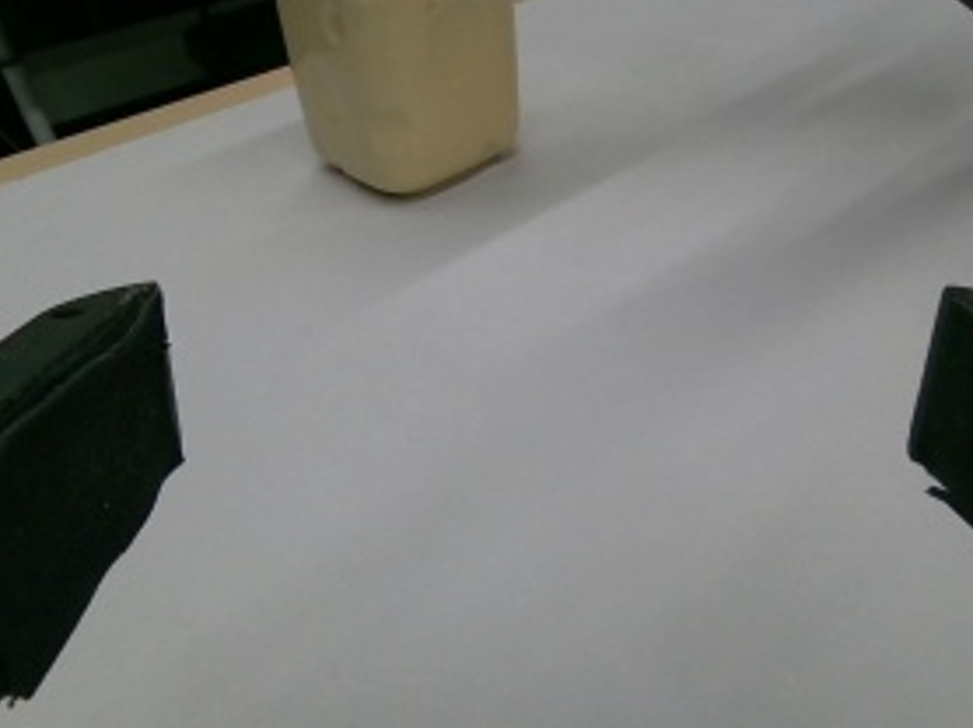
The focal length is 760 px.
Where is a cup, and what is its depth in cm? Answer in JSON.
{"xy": [397, 36], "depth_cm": 28.8}
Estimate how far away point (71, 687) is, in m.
0.162
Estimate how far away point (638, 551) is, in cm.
18.1
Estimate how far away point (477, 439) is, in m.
0.214
